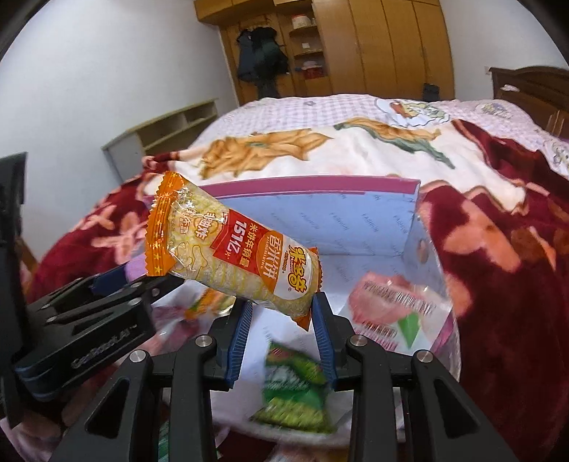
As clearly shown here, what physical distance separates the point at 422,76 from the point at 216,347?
303.6 centimetres

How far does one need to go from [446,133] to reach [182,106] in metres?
2.303

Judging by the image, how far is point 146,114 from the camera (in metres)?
1.459

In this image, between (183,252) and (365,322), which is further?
(365,322)

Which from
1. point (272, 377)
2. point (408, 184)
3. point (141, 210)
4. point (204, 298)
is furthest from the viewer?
point (141, 210)

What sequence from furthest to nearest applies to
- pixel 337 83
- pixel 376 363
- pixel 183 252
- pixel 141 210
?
1. pixel 337 83
2. pixel 141 210
3. pixel 183 252
4. pixel 376 363

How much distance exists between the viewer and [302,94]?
8.934 feet

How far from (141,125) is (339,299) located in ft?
4.894

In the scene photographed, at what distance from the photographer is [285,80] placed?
2.679 m

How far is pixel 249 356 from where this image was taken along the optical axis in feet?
0.504

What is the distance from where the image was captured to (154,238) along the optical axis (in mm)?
79

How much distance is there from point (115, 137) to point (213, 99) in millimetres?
1012

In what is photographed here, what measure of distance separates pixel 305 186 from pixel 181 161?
580 mm

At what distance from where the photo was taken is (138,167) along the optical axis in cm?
120.6

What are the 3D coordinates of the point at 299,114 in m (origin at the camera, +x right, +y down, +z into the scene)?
(0.058, -0.448, 0.775)

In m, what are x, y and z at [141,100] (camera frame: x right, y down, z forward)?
(-1.196, -1.119, 1.364)

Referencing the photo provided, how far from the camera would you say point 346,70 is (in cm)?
203.7

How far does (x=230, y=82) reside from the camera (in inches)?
108.37

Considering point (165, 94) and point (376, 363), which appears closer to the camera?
point (376, 363)

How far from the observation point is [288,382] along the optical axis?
4.33 inches

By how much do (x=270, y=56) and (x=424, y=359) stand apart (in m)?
3.287

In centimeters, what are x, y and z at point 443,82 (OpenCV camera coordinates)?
(190.5, -181.4, 173.4)

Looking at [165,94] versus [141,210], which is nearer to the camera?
[141,210]
